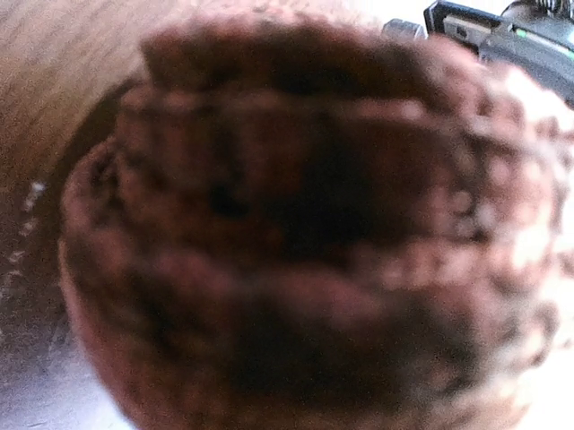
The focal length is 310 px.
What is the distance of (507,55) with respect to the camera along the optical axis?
0.281ft

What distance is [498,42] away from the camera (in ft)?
0.289

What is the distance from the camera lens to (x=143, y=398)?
4.6 cm

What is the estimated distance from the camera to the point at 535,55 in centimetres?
7.9

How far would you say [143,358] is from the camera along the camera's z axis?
0.047 metres

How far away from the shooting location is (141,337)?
0.047m
